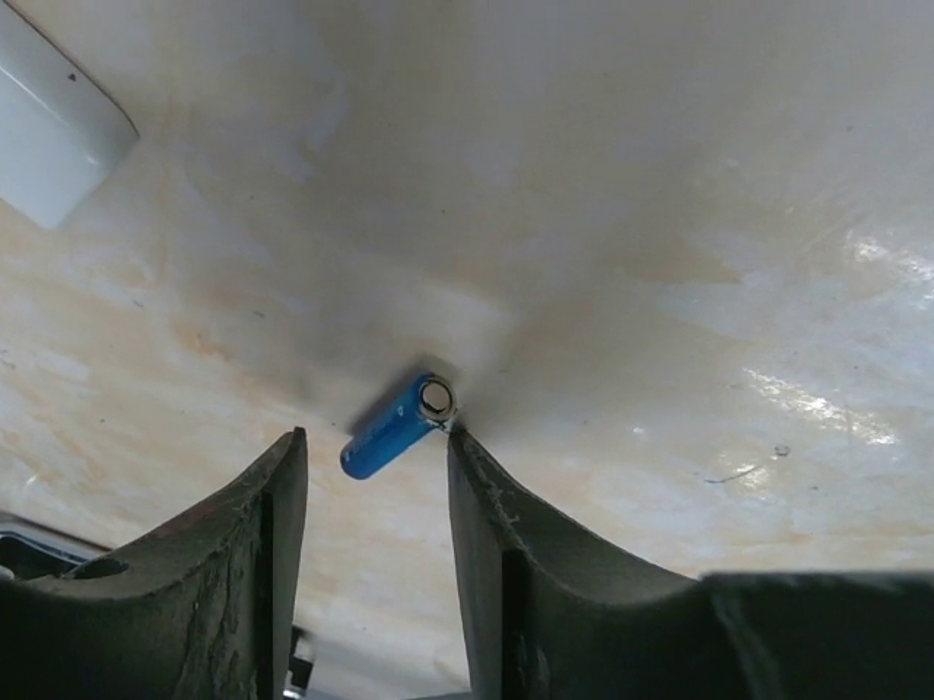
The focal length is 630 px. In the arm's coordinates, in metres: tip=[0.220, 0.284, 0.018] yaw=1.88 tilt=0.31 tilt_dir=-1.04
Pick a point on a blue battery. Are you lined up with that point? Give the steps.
Blue battery: at (422, 409)
Going straight down, the gripper lands at: (377, 441)
Offset right in the picture ≈ 0.010 m
Offset up in the picture ≈ 0.021 m
Picture right, in the arm's axes = (cos(yaw), sin(yaw)) = (cos(1.88), sin(1.88)) = (-0.304, 0.953)
Picture up, in the arm's axes = (-sin(yaw), cos(yaw)) = (-0.953, -0.304)
Move = offset right · picture right + offset up · picture up = 0.010 · (-0.304, 0.953) + 0.021 · (-0.953, -0.304) = (-0.023, 0.003) m
New position = tip + move = (0.220, 0.284) + (-0.023, 0.003) = (0.197, 0.287) m
Length of the move = √((-0.023)² + 0.003²) = 0.023 m
Lined up (within 0.02 m)? 0.023 ≥ 0.02, so no
